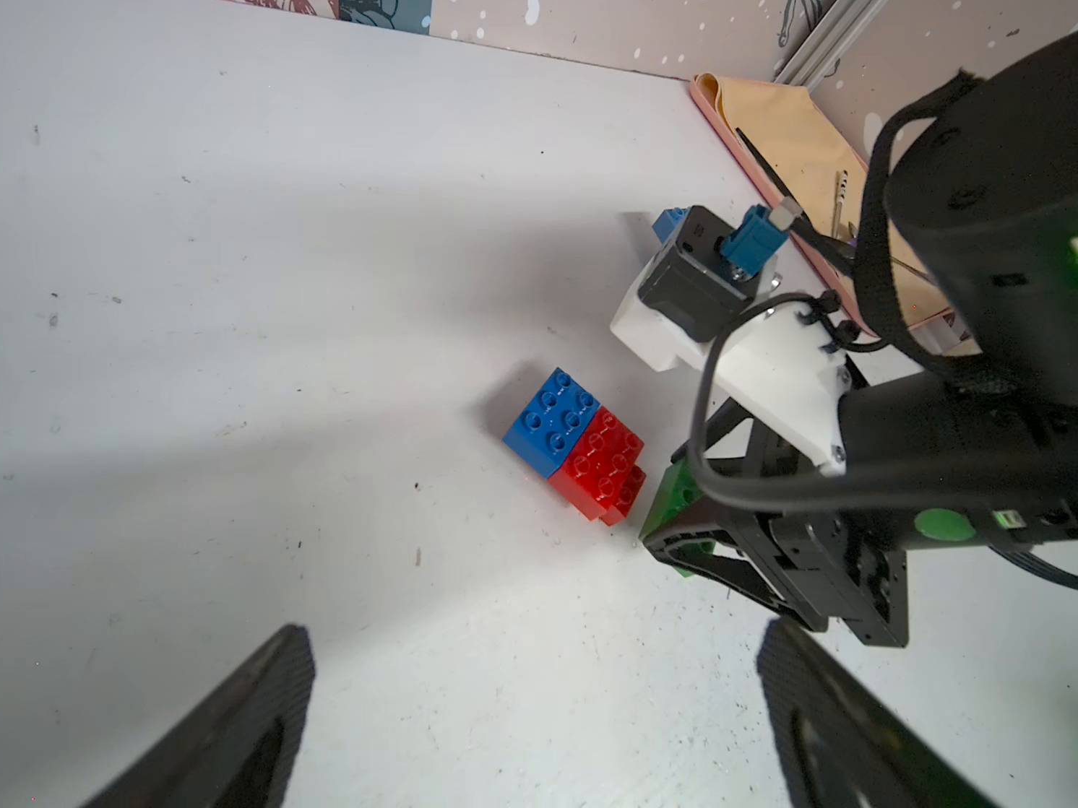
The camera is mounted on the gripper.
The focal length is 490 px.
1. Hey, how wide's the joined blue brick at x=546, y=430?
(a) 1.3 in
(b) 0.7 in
(a)
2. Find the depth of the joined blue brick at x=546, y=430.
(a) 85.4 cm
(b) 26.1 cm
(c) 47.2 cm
(b)
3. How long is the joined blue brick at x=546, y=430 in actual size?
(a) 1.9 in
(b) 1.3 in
(a)
